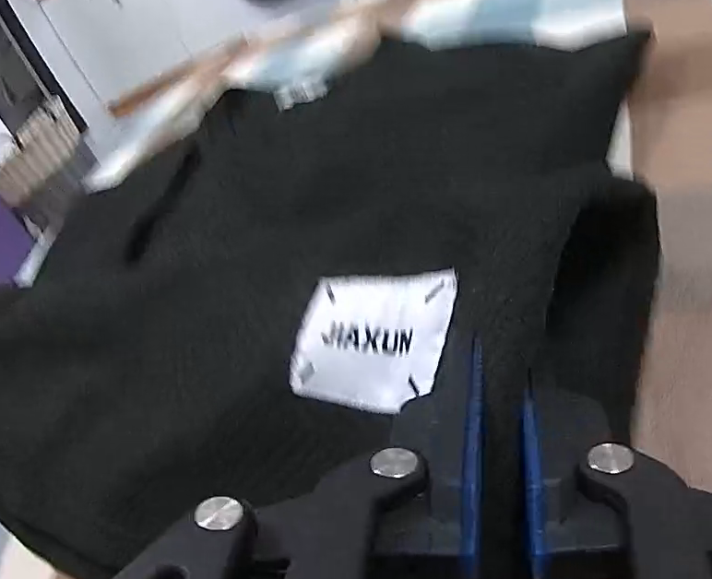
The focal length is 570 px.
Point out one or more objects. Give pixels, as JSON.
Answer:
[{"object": "sewn label", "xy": [372, 348]}]

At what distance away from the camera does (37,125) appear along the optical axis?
1574 mm

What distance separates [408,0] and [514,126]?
0.36 meters

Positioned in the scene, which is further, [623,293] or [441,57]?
[441,57]

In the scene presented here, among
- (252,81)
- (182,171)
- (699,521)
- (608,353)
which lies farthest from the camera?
(252,81)

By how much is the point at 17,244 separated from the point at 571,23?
1.89 meters

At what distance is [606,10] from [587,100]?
6.29 inches

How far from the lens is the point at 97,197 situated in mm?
524

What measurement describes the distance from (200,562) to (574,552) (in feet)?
0.16

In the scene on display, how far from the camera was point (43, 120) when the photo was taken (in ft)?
5.20

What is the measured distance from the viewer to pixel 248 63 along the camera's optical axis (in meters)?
0.66

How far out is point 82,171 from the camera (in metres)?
1.73

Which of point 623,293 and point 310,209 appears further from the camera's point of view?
point 310,209

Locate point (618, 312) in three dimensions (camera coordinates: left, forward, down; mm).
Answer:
(-86, 173, 9)

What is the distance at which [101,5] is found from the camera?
2600 mm

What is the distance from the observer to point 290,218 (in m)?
0.32

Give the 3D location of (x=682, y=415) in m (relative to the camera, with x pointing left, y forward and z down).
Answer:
(-0.101, 0.156, 0.044)

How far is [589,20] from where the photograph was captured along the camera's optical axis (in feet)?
1.15
